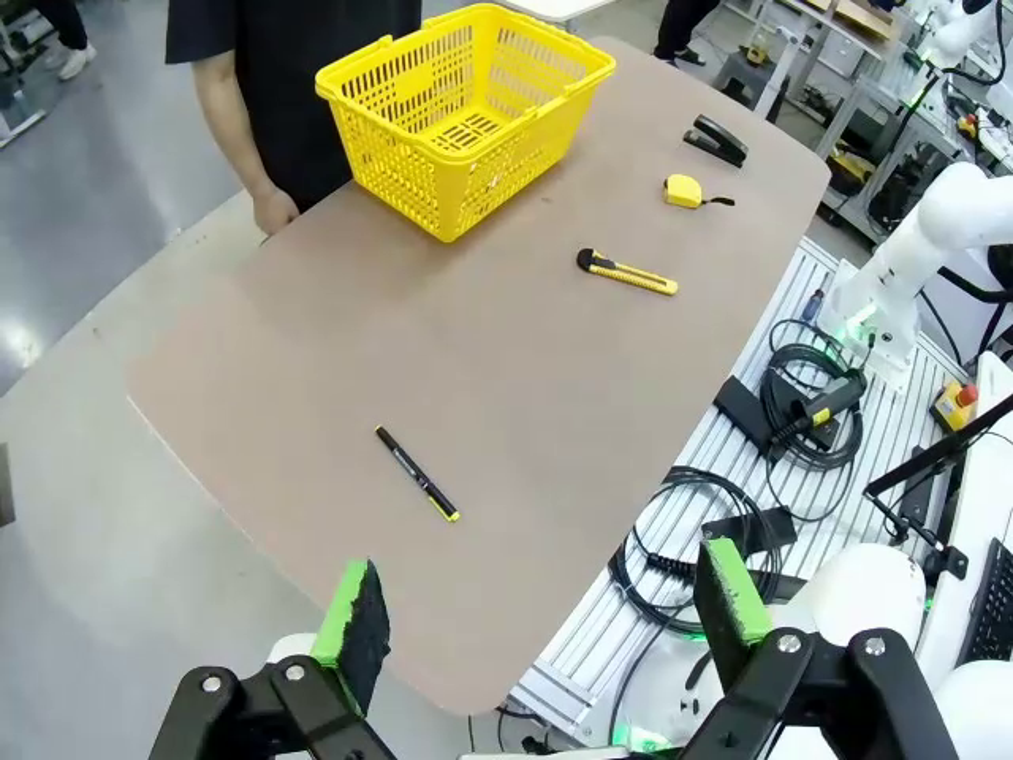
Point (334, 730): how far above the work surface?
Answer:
19.3 inches
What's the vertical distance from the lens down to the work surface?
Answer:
23.3 inches
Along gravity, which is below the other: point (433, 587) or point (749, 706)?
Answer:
point (433, 587)
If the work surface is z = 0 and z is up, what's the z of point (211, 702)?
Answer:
19.1 inches
